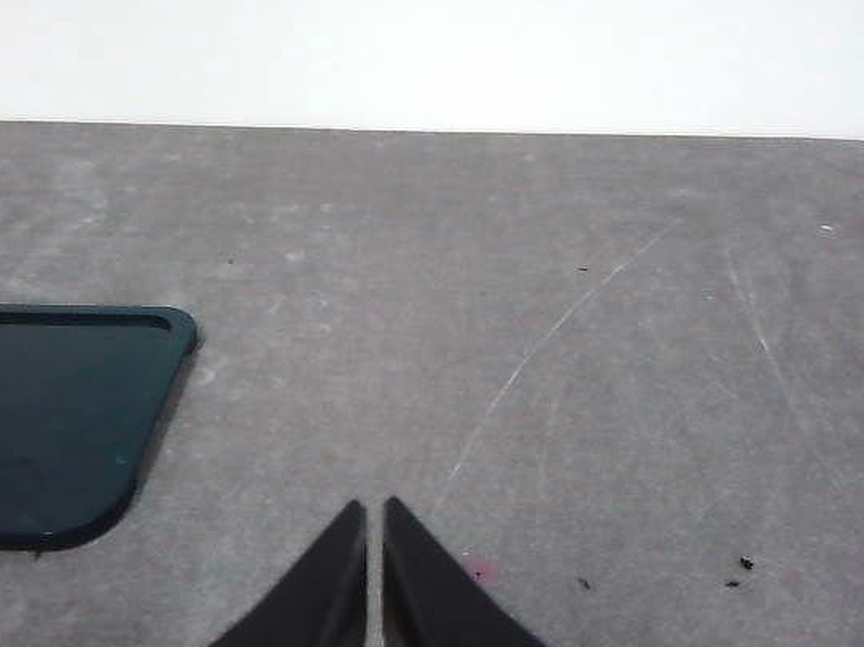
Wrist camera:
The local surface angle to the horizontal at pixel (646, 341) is 0°.
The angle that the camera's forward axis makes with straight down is 59°.
